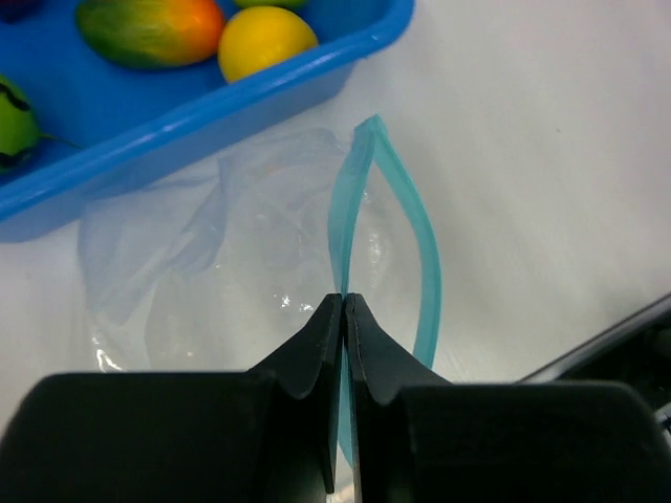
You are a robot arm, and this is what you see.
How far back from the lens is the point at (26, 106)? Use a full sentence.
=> The distance between the camera and the point at (26, 106) comes out to 12.2 in.
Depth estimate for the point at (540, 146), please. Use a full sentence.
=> The point at (540, 146) has a depth from the camera of 16.0 in.
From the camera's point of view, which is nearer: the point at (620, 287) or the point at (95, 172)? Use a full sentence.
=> Of the point at (620, 287) and the point at (95, 172), the camera is closer to the point at (95, 172).
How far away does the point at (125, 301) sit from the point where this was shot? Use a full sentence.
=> The distance between the lens and the point at (125, 301) is 13.7 in.
